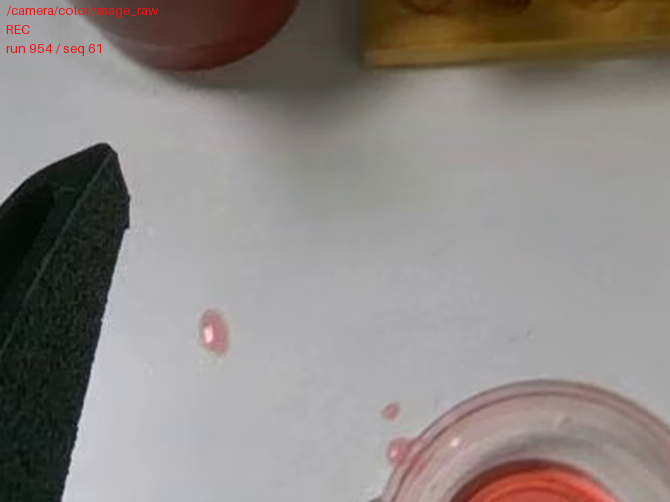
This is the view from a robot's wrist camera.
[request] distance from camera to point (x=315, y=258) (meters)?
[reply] 0.333 meters
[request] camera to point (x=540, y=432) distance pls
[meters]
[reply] 0.313 meters
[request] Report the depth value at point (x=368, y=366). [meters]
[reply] 0.323 meters
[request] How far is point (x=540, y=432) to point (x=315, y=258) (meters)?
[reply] 0.084 meters
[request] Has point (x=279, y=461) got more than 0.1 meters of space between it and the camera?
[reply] yep
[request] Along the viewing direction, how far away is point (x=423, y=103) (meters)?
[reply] 0.345 meters
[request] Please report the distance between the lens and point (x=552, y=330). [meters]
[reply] 0.323 meters
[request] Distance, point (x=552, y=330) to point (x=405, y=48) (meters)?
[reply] 0.097 meters
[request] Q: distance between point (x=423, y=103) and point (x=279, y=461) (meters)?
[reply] 0.118 meters
